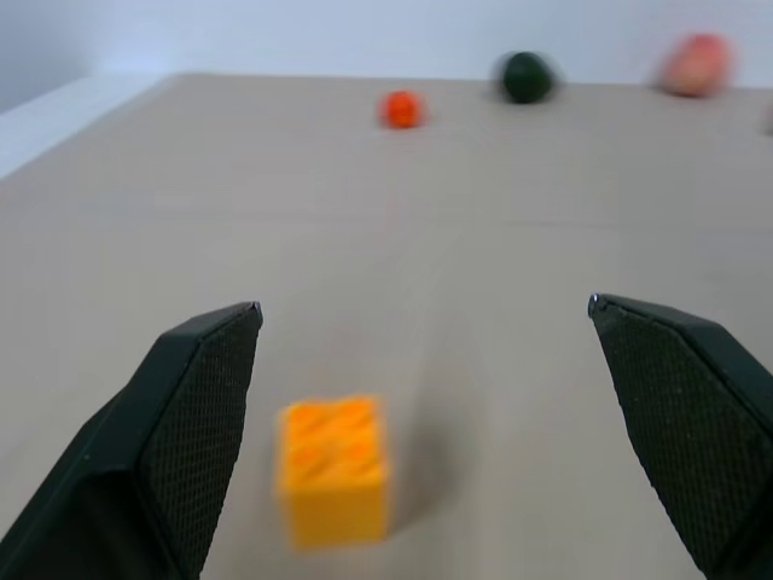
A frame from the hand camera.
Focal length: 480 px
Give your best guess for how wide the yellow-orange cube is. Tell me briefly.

Something like 3.4 cm.

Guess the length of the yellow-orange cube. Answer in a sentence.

I make the yellow-orange cube about 4.8 cm.

